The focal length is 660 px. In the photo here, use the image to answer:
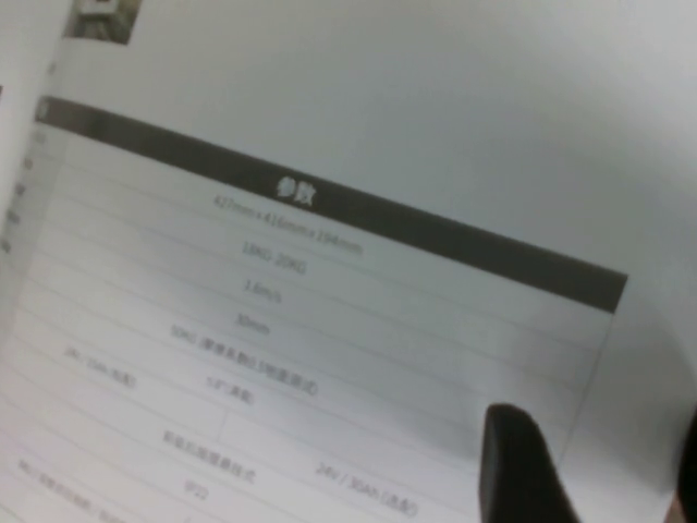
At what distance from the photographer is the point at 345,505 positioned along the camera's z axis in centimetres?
14.2

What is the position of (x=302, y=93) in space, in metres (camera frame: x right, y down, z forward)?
(-0.010, -0.043, 0.156)

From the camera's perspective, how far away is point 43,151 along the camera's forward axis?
0.18 metres

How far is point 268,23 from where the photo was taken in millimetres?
162

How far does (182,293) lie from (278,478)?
1.92 inches

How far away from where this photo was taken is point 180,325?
0.16 meters

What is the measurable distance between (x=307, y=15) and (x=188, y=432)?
102mm

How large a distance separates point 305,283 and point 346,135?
0.116 ft

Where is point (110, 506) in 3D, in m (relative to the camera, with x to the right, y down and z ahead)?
(-0.056, 0.055, 0.159)

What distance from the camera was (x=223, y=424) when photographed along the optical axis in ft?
0.50

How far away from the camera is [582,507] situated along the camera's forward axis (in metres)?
0.13

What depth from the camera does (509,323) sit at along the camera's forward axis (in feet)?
0.45

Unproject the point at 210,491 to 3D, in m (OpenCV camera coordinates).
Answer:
(-0.031, 0.049, 0.151)

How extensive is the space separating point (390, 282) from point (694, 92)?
0.236 ft

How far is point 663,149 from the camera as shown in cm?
13.4

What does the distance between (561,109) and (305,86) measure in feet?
0.19

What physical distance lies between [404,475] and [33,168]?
0.416ft

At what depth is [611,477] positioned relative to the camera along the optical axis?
0.13m
